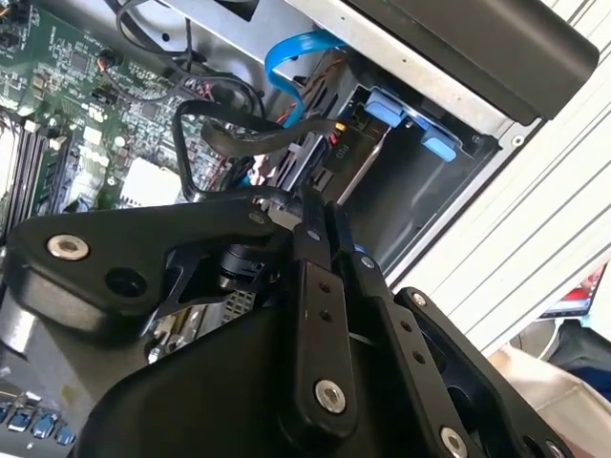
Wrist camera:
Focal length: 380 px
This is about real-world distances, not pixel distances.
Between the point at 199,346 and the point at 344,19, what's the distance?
12.4 centimeters.
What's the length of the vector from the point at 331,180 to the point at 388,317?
10.8 centimeters.
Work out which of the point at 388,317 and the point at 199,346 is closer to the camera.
The point at 199,346.
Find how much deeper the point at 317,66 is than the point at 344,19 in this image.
7.3 centimeters.
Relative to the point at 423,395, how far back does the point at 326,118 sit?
9.6 centimeters.
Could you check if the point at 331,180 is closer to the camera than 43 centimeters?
Yes.
